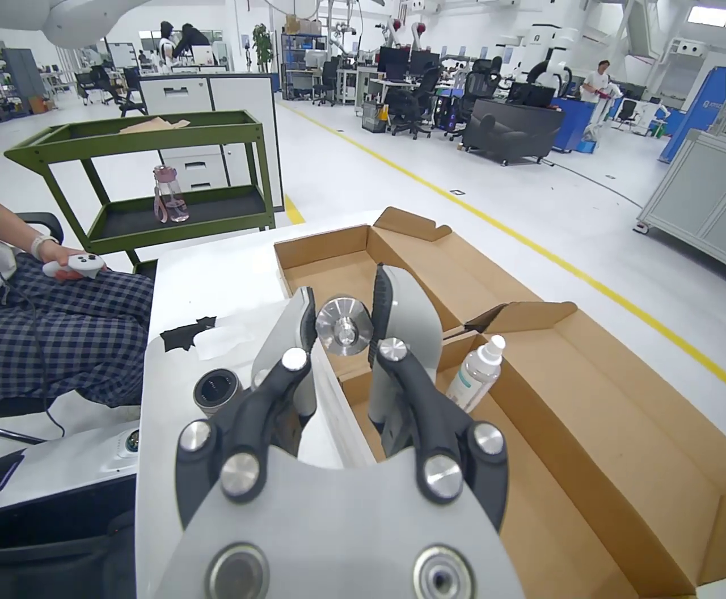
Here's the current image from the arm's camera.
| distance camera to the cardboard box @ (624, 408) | 349 mm |
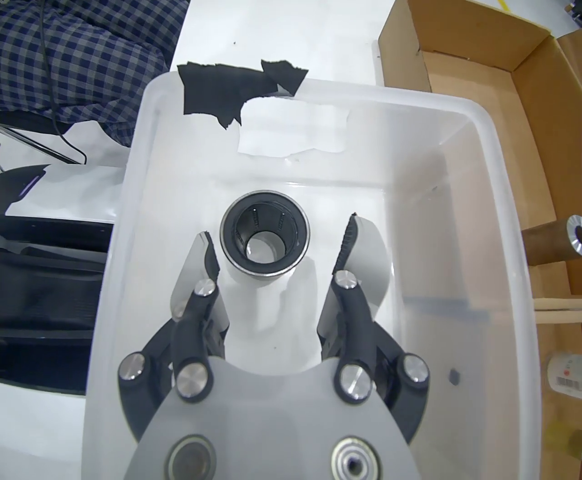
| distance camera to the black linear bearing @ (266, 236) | 195 mm |
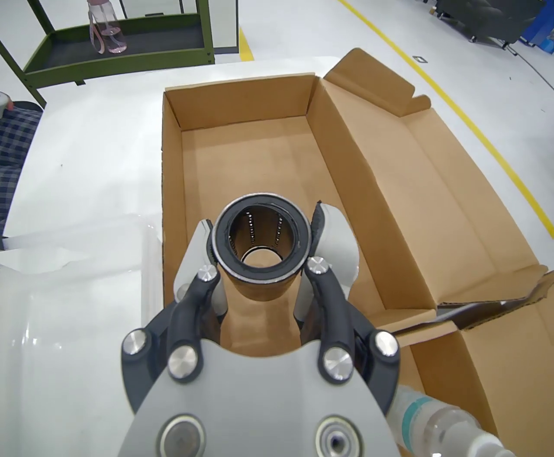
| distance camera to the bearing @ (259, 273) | 97 mm |
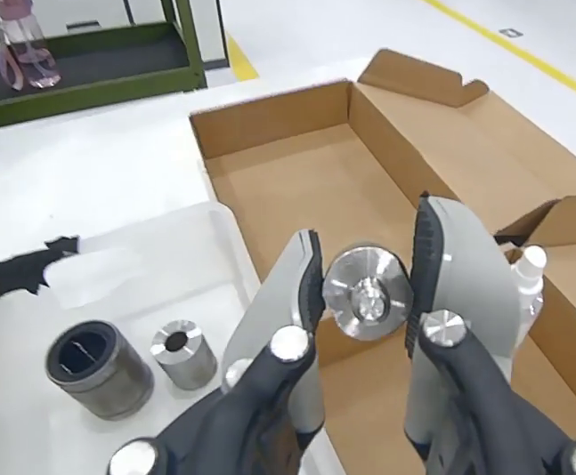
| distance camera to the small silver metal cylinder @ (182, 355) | 347 mm |
